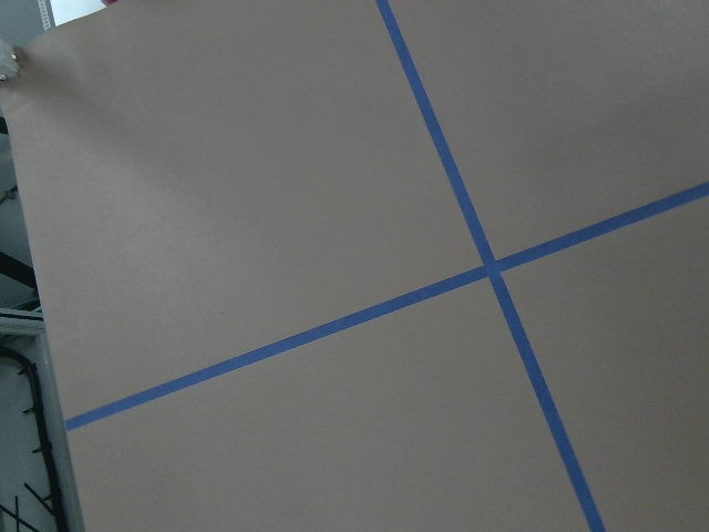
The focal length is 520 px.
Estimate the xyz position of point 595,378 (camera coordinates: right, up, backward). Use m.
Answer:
(0.178, -0.081, -0.382)

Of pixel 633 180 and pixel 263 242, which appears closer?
pixel 633 180

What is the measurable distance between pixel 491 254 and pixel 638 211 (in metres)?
0.12

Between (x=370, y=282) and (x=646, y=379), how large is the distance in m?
0.22

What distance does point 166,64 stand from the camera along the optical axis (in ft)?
1.66

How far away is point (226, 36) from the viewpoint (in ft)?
1.64

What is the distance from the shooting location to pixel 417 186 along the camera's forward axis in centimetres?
43.5

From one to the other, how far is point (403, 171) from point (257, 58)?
7.23 inches

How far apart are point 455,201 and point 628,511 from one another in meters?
0.26

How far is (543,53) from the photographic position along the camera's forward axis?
1.419ft

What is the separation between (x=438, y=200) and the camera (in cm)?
42.9

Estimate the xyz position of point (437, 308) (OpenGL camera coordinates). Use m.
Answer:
(0.066, -0.032, -0.414)

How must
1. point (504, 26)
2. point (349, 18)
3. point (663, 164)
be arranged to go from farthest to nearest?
point (349, 18), point (504, 26), point (663, 164)

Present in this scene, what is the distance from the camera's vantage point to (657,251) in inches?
15.29

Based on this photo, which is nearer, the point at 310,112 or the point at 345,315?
the point at 345,315

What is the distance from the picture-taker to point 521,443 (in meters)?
0.39

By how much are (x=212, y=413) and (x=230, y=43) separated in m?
0.34

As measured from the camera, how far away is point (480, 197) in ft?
1.39

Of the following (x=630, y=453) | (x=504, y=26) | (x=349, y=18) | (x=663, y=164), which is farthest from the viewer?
(x=349, y=18)

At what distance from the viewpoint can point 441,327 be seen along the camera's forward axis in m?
0.41

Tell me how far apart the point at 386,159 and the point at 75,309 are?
1.044 ft

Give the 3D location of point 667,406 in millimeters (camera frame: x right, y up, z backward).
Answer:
(225, -99, -369)

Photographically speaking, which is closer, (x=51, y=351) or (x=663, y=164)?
(x=663, y=164)
